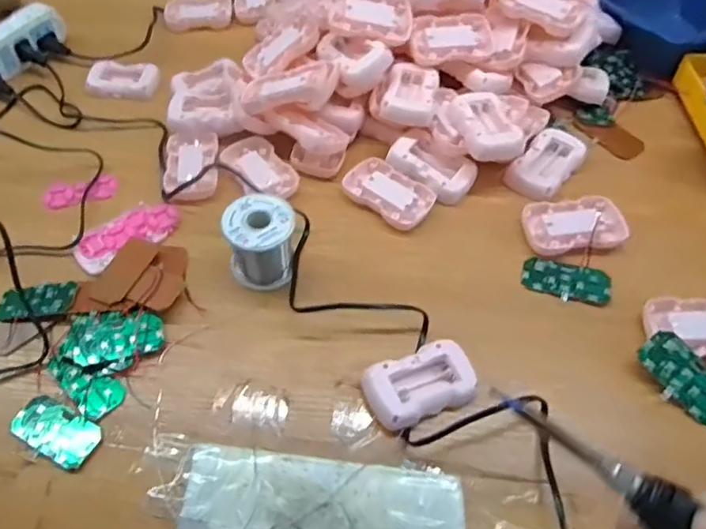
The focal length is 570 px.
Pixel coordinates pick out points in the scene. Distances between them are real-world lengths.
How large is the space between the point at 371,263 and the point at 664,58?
428 millimetres

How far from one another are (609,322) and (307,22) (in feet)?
1.403

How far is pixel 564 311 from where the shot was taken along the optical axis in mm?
517

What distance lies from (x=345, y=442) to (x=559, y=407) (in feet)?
0.582

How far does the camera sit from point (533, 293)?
0.528 metres

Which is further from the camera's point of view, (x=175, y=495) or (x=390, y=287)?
(x=390, y=287)

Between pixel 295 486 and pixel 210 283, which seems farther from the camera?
pixel 210 283

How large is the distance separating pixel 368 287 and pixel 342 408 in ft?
0.391

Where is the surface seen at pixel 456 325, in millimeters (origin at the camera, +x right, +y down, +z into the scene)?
(91, 55, 517)

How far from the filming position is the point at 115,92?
2.187ft

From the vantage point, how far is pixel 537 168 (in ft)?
1.977

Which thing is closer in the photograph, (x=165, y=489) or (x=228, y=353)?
(x=165, y=489)

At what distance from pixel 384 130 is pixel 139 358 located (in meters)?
0.351

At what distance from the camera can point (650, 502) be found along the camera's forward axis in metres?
0.242

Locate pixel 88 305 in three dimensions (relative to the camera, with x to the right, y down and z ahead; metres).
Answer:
(-0.235, 0.036, 0.489)

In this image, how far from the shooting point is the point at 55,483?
407 mm

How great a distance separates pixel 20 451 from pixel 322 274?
287 millimetres

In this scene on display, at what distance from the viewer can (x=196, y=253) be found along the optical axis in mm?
539

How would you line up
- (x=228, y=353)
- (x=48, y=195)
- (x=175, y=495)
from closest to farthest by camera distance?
1. (x=175, y=495)
2. (x=228, y=353)
3. (x=48, y=195)

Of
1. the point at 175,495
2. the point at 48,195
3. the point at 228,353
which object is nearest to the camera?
the point at 175,495

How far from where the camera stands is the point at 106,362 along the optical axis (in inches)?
17.94

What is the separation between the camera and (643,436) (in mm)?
462

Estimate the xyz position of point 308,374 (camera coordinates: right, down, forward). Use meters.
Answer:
(-0.037, 0.092, 0.473)
